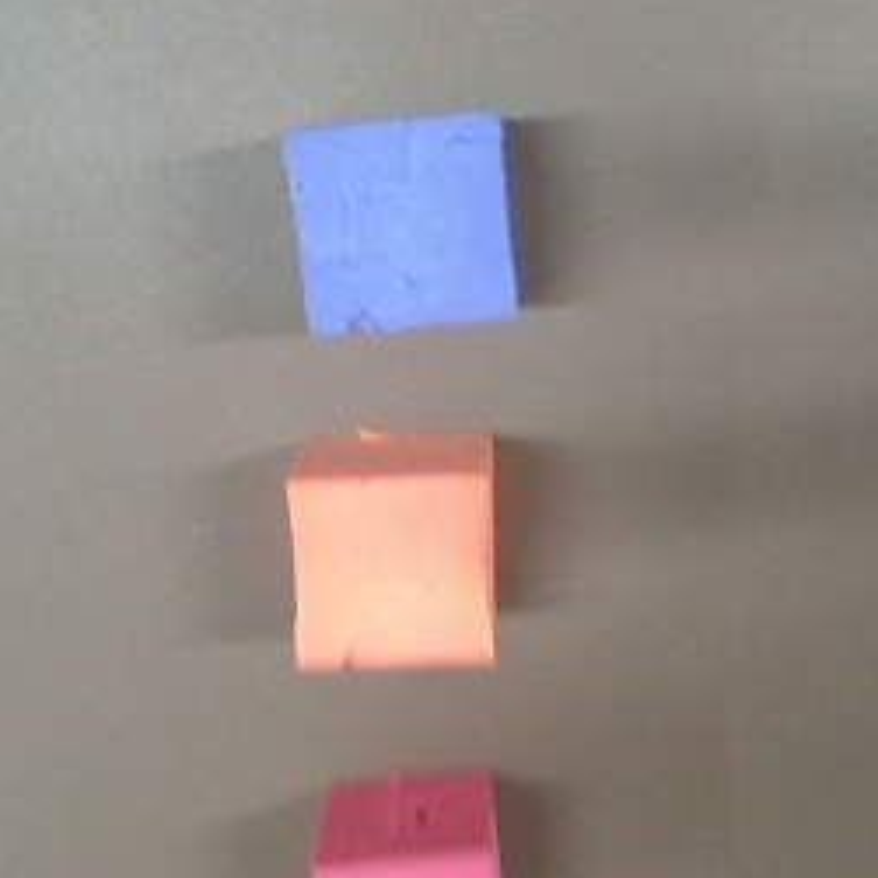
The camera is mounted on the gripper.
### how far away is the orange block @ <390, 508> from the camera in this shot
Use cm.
About 41.7 centimeters from the camera.

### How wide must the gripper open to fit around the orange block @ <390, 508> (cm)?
Around 6.0 centimeters, I'd say.

